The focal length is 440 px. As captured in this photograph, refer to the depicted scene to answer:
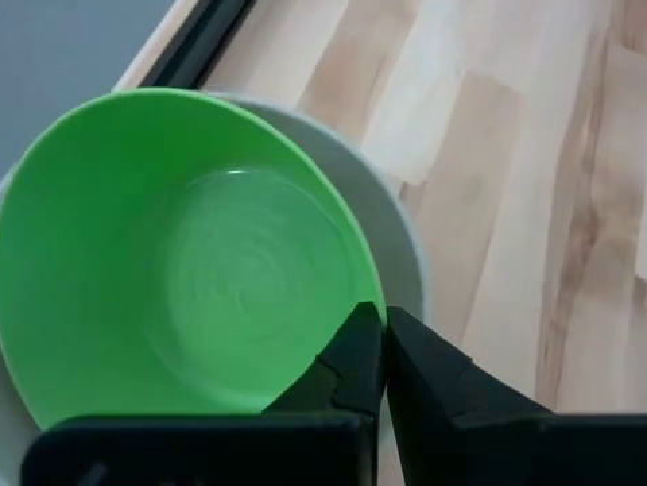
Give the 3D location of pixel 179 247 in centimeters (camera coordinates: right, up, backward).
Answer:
(-4.5, -0.1, -13.8)

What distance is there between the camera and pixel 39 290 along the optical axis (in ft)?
0.415

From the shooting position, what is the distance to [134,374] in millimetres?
135

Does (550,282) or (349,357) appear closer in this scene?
(349,357)

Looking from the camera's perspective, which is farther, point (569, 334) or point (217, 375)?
point (569, 334)

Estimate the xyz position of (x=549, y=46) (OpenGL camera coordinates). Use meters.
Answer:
(0.157, 0.136, -0.295)

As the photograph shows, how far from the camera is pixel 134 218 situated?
0.447 ft

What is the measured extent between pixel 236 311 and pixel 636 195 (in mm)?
262

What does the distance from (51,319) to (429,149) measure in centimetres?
20.6

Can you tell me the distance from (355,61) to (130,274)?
7.78 inches

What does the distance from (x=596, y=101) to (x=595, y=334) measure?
0.158 meters

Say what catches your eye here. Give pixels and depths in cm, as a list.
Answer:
- white bowl (398,230): 15.9 cm

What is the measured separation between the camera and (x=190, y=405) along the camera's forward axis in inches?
5.36

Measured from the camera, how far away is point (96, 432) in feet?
0.117

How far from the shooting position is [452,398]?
61 millimetres

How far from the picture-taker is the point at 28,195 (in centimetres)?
11.9

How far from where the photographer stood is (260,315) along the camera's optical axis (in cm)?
13.4
